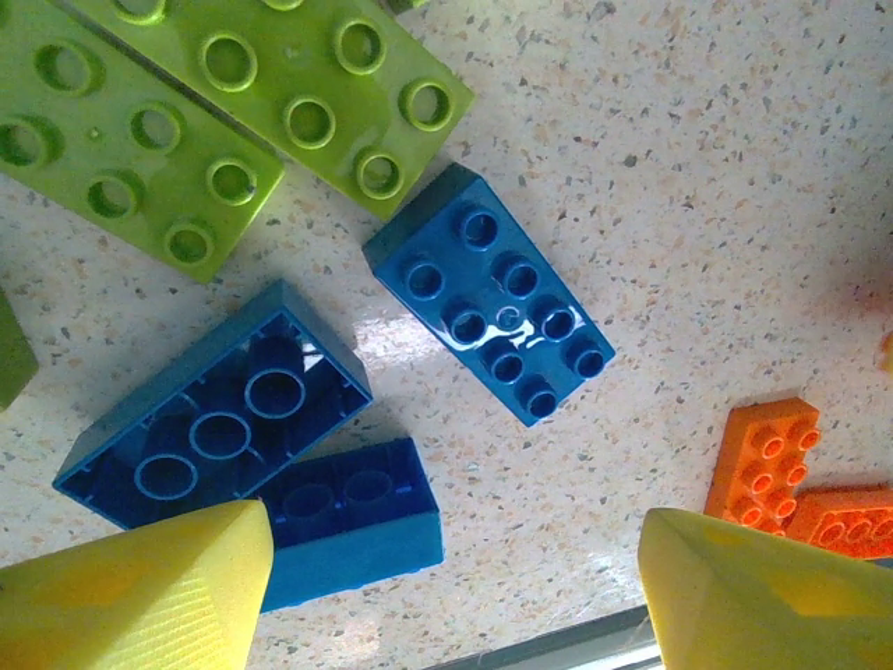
Prompt: If the blue bricks at (491, 313) and the lime green bricks at (193, 151) swapped places, on which side of the lime green bricks at (193, 151) would the blue bricks at (491, 313) then be in the image, left or right?
a: left b: right
Response: a

Prompt: Which side of the lime green bricks at (193, 151) do I nudge, right or left, so it ends up closer to the middle of the image?
a: left b: right
Response: a

